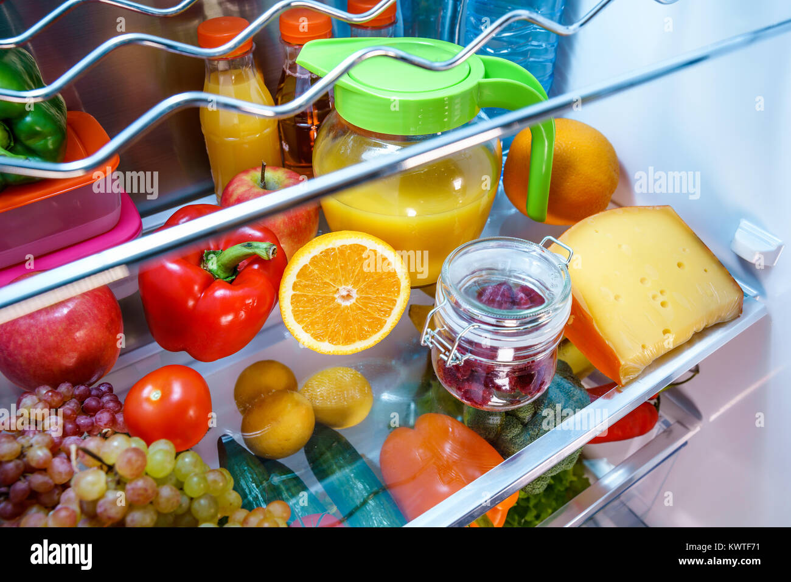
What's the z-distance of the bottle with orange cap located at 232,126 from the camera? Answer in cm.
Close to 67.6 centimetres.

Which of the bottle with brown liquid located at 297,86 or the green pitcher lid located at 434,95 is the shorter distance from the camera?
The green pitcher lid is nearer the lens.

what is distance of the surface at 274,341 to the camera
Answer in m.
Around 0.665 metres.

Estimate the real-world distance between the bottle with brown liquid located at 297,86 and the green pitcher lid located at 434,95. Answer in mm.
About 176 millimetres apart.

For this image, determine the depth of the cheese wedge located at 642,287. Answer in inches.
Close to 25.1 inches.

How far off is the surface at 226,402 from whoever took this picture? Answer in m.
Looks like 0.617 metres.

